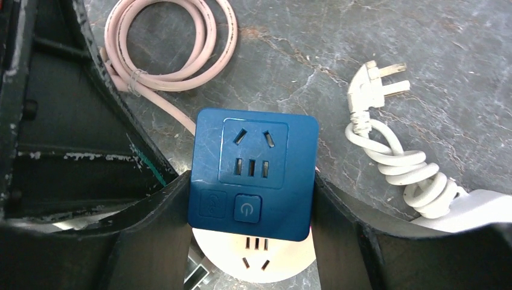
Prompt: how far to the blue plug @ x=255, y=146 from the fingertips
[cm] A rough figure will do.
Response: Around 3 centimetres, I'd say.

